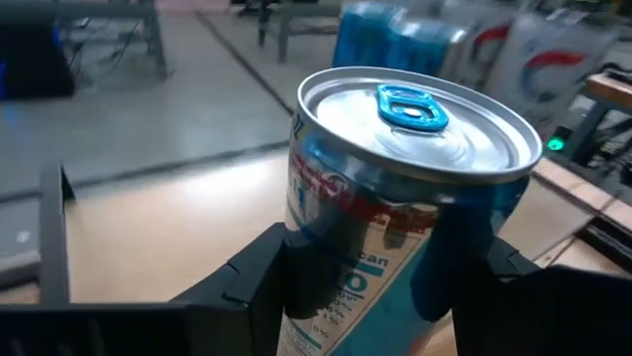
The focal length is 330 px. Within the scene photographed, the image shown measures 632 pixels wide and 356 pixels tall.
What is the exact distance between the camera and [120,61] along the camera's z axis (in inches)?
108.38

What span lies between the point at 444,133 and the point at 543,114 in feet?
0.613

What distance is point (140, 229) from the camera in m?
0.222

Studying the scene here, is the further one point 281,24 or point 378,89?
point 281,24

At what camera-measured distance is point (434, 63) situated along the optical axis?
20.6 centimetres

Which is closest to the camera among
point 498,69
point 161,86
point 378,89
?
point 378,89

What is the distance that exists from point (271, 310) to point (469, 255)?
0.045 m

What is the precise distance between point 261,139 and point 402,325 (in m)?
2.099

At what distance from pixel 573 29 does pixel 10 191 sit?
2.059m

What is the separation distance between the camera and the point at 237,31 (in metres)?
3.853

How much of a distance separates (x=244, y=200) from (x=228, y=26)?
4249 mm

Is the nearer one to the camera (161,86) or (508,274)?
(508,274)

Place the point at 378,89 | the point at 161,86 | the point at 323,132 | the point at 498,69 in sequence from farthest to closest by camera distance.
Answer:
1. the point at 161,86
2. the point at 498,69
3. the point at 378,89
4. the point at 323,132

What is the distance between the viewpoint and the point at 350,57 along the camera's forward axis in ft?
0.826

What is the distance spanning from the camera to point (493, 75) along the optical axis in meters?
0.228

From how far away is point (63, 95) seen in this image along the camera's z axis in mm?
2228

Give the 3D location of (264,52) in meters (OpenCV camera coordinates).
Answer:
(-0.535, -1.303, 3.394)

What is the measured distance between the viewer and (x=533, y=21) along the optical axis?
198mm

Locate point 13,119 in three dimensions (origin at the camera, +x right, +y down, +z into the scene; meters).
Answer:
(-1.824, -0.354, 1.944)

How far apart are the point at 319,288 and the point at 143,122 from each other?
234.4 cm

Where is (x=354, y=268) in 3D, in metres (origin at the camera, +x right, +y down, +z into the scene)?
(0.008, 0.019, 0.069)

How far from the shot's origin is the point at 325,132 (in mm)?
61
